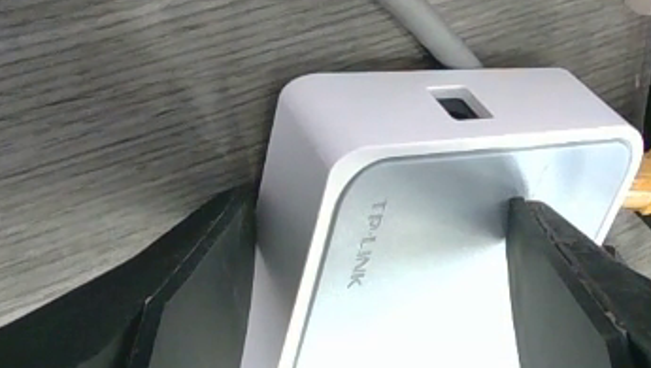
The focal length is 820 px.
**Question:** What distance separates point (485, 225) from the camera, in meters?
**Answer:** Looking through the camera, point (485, 225) is about 0.146 meters away.

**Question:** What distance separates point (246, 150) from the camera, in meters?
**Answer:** Looking through the camera, point (246, 150) is about 0.147 meters away.

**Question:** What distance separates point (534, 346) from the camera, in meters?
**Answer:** Looking through the camera, point (534, 346) is about 0.116 meters away.

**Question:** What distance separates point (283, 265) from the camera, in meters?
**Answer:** Looking through the camera, point (283, 265) is about 0.140 meters away.

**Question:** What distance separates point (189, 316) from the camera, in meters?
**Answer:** Looking through the camera, point (189, 316) is about 0.103 meters away.

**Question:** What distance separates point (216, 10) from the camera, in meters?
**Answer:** Looking through the camera, point (216, 10) is about 0.127 meters away.

